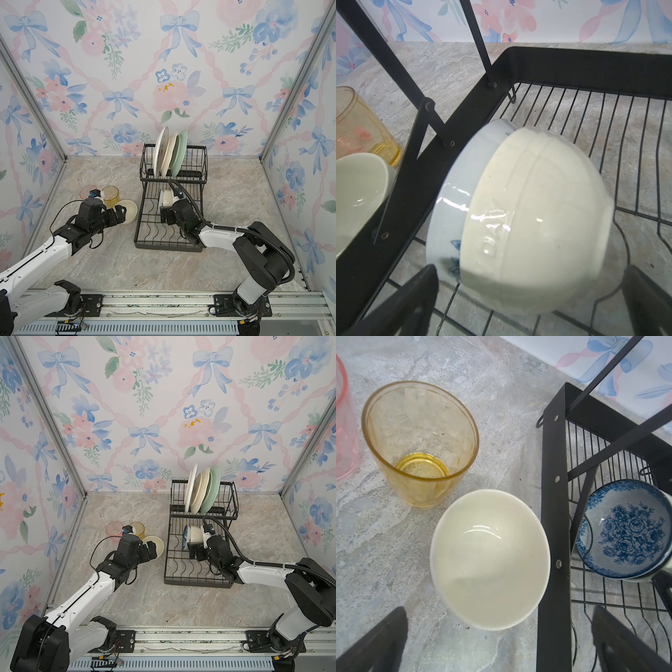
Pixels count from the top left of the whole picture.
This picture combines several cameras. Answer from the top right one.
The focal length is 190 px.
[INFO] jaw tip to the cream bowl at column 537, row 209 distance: 0.03 metres
